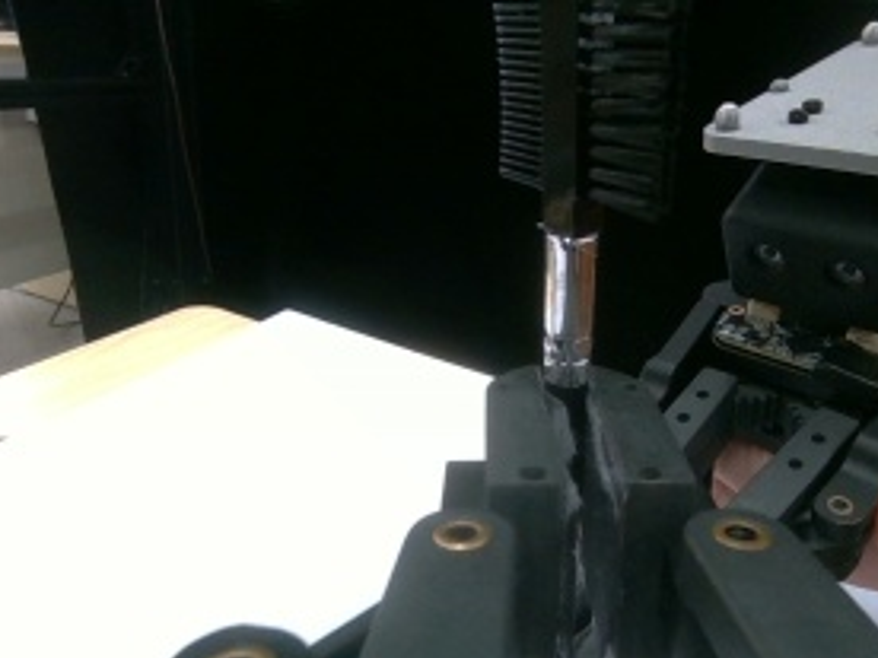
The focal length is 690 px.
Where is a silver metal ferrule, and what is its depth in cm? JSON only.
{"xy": [567, 252], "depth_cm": 9.1}
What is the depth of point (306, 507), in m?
0.367
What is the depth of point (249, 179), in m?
1.324
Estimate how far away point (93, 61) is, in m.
1.110
